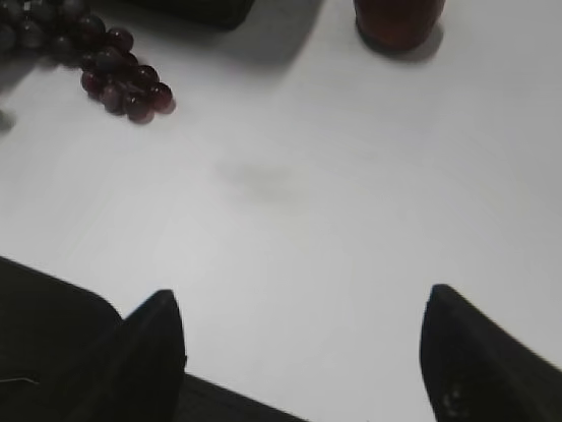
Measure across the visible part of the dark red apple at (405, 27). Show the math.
Physical span: about 5.5 cm
Endpoints: (356, 27), (434, 27)
Span in pixels = 434 - 356 = 78 px
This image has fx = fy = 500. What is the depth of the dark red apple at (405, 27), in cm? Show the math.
Depth = focal length * physical span / span in pixels = 500 * 5.5 / 78 = 35.3 cm
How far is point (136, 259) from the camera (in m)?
0.29
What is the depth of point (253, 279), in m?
0.29
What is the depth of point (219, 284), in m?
0.29
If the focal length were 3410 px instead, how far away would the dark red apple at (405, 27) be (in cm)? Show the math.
Depth = focal length * physical span / span in pixels = 3410 * 5.5 / 78 = 240.4 cm
